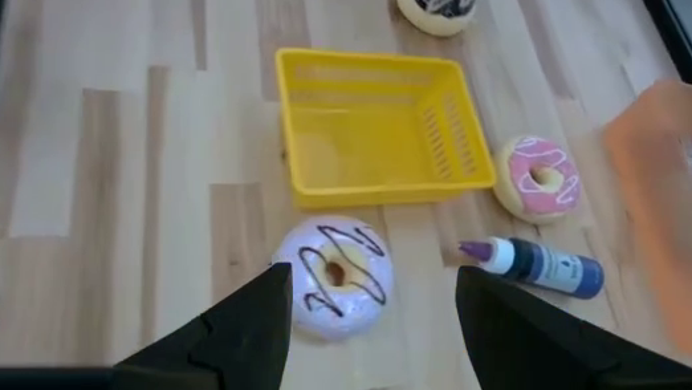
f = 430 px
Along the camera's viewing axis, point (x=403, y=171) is 14.6 in out.
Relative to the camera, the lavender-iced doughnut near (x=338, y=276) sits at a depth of 11.6 in.
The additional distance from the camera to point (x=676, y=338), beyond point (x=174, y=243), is 3.8 in.
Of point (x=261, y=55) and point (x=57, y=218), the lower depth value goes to point (x=57, y=218).
